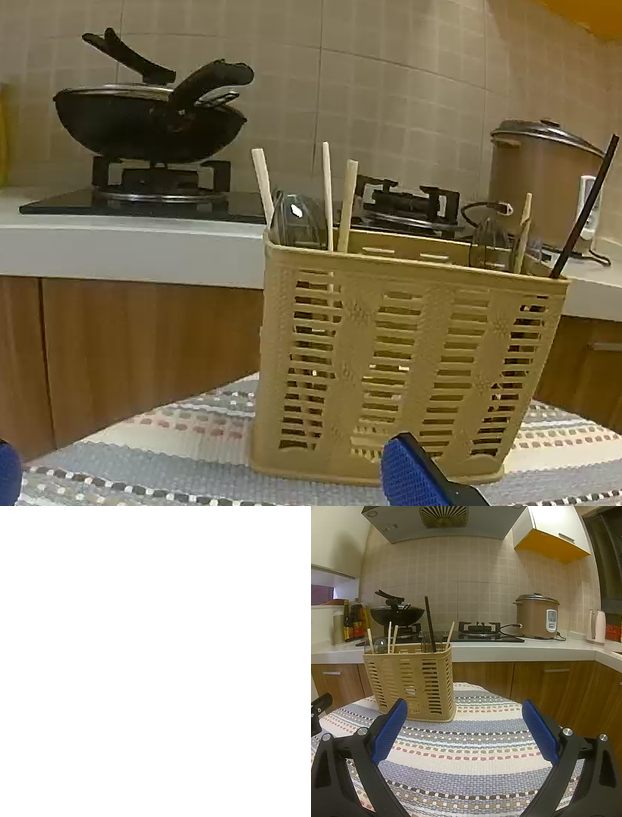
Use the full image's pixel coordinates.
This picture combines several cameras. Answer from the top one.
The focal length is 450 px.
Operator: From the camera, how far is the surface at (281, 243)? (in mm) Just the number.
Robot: 275
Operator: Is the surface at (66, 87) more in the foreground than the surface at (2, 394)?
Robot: nope
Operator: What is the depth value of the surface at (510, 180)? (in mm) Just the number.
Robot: 867
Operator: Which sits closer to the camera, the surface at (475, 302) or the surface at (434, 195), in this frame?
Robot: surface at (475, 302)
